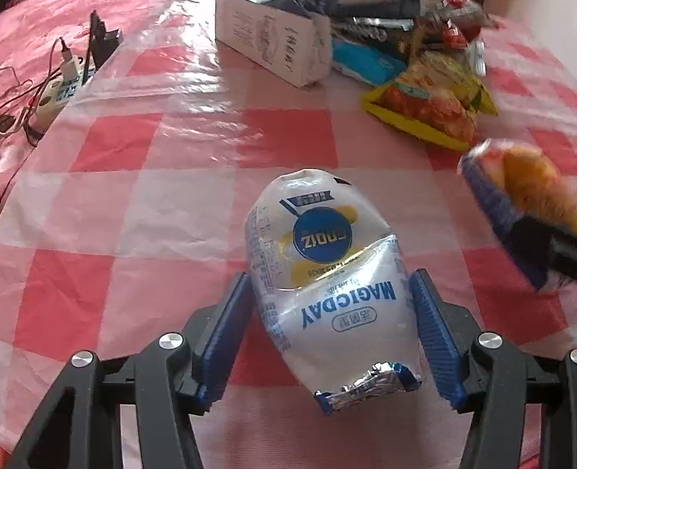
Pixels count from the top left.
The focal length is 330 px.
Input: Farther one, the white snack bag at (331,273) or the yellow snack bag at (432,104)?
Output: The yellow snack bag
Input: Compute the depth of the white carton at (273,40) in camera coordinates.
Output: 205 millimetres
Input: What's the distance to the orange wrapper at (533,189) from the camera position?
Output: 113 millimetres
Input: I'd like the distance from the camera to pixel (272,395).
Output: 113 millimetres
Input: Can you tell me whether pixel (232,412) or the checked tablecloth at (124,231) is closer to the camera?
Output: Pixel (232,412)
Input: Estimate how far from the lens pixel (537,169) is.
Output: 114 millimetres
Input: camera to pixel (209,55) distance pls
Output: 246 millimetres
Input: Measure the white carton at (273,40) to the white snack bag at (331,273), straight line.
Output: 183 millimetres
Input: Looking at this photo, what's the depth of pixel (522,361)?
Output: 62 millimetres
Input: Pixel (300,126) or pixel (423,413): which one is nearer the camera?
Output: Pixel (423,413)
